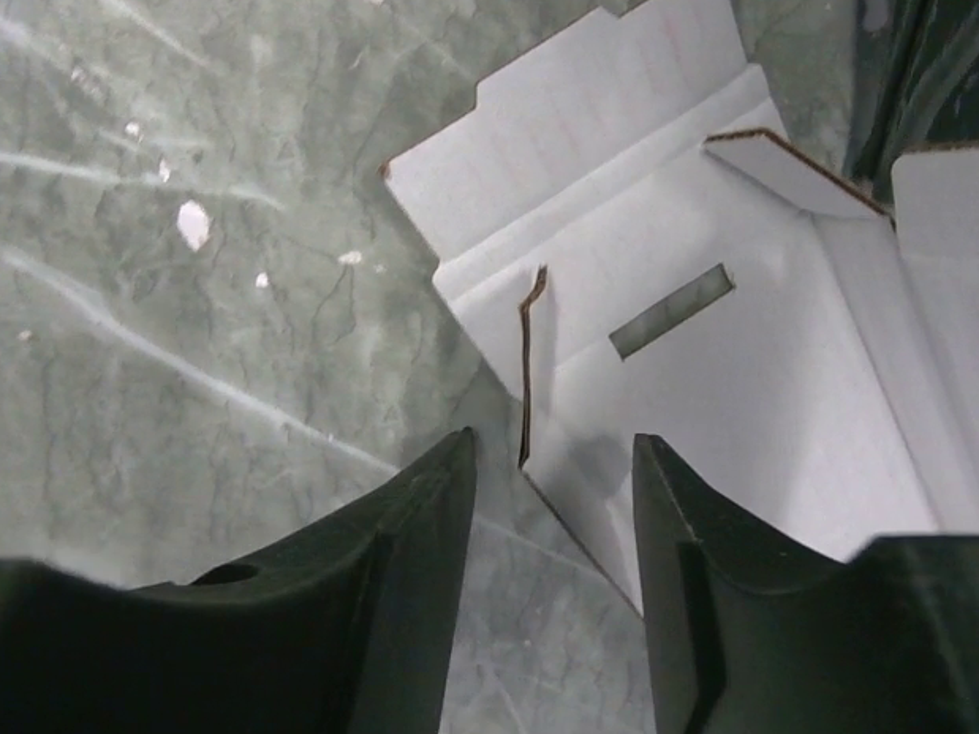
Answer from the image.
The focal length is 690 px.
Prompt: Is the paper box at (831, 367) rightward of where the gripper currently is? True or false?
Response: true

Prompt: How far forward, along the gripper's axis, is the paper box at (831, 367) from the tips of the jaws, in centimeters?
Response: Close to 2.1 centimeters.

